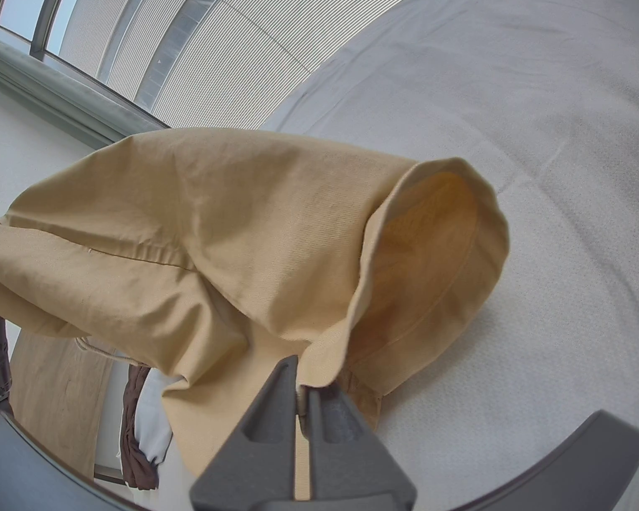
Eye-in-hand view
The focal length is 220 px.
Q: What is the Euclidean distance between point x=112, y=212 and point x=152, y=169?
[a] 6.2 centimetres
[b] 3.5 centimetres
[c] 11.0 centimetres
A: a
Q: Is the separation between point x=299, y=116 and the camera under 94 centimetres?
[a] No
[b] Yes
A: b
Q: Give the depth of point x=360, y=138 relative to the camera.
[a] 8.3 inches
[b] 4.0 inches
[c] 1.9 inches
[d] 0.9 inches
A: a
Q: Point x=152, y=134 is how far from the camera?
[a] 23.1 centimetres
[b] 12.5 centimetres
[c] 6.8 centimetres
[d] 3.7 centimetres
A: b
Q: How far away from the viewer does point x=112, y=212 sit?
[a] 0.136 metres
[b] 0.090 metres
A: a
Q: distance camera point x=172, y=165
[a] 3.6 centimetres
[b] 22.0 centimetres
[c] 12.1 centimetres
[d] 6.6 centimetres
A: c
